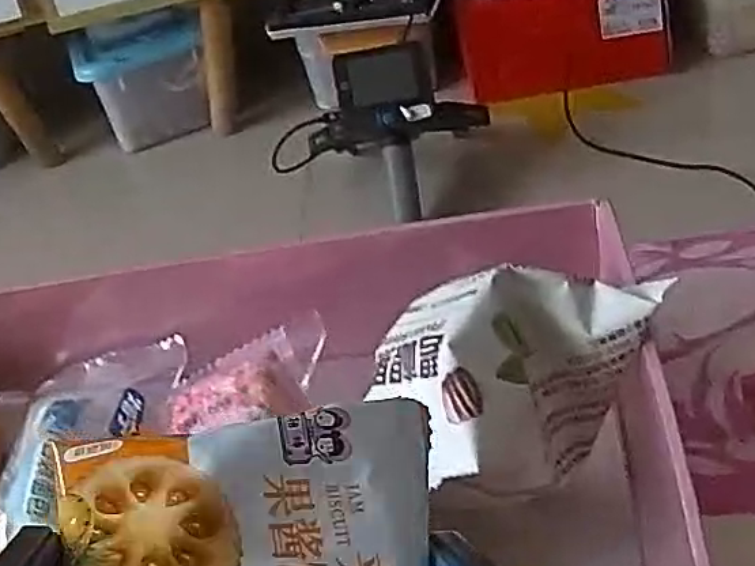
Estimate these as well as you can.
Turn the image a quarter turn anticlockwise: which of the white nut packet seen at (x=518, y=358) or the jam biscuit packet seen at (x=216, y=548) is then nearer the left-hand edge? Answer: The white nut packet
If the two objects were actually the same size, which would look bigger in the image, the white nut packet seen at (x=518, y=358) or the jam biscuit packet seen at (x=216, y=548)? Answer: The jam biscuit packet
Would a gripper moving from the white nut packet seen at (x=518, y=358) to the jam biscuit packet seen at (x=216, y=548) need to go leftward in the frame? Answer: Yes
To put a marker next to the white nut packet seen at (x=518, y=358) on the side farthest from the jam biscuit packet seen at (x=216, y=548), should it go on the right or left of the white nut packet seen at (x=518, y=358) in the photo? Answer: Right
Under the convention that brightness falls off with distance from the lens in a depth image, which object shows up more dimly, the jam biscuit packet seen at (x=216, y=548) or the white nut packet seen at (x=518, y=358)? Answer: The white nut packet
